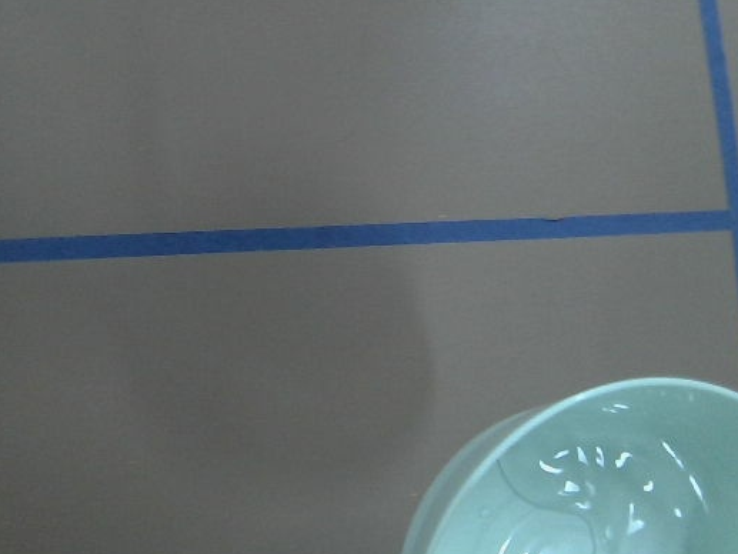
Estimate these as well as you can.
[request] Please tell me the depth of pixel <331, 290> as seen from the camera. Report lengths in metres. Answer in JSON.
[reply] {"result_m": 0.300}
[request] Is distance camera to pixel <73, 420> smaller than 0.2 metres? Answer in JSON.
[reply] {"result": false}
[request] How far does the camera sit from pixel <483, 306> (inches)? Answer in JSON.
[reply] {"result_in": 12.2}
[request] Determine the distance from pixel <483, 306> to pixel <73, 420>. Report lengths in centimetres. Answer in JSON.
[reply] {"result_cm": 18.8}
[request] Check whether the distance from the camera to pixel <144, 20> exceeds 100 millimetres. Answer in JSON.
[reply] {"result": true}
